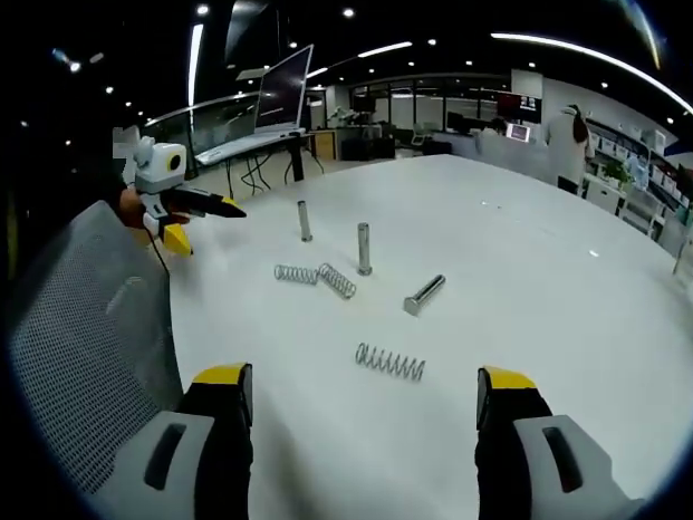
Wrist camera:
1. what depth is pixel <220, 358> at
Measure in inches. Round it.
7 inches
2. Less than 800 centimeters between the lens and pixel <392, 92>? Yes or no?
yes
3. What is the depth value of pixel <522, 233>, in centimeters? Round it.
33 centimeters
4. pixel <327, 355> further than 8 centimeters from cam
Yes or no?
yes
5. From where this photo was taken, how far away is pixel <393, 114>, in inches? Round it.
200 inches
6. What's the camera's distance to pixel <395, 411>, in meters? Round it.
0.13 meters
